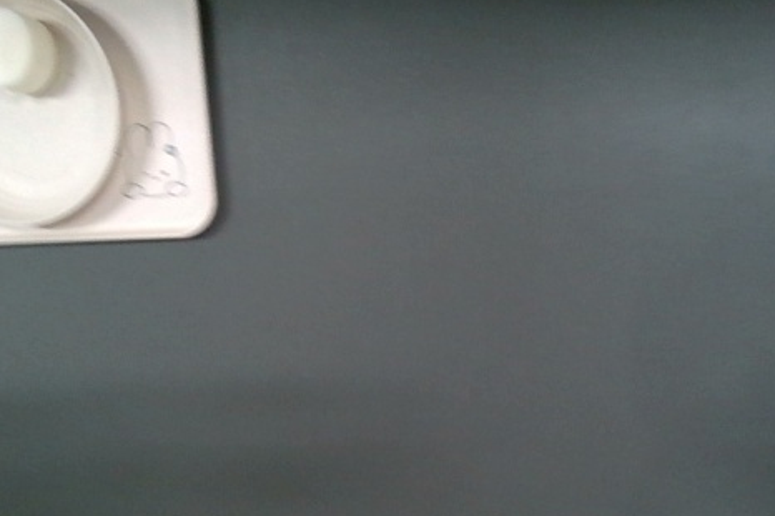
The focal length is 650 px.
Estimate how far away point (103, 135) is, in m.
0.556
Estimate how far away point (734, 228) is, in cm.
51.7
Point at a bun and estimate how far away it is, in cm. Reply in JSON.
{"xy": [19, 49], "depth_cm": 51.2}
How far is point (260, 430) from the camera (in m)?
0.597
